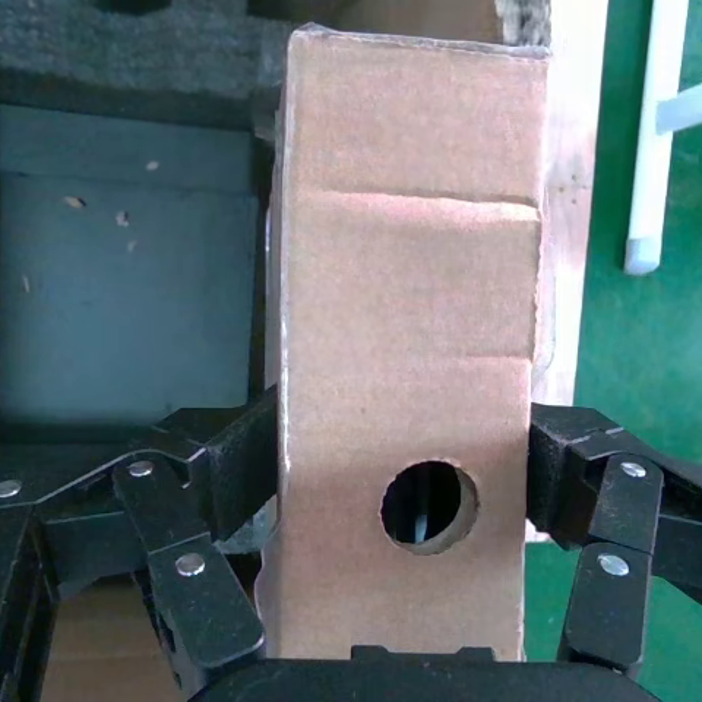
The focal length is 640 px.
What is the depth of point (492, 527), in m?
0.132
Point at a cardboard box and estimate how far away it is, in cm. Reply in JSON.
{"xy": [407, 208], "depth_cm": 12.4}
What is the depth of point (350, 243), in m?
0.123
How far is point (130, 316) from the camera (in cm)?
44.0
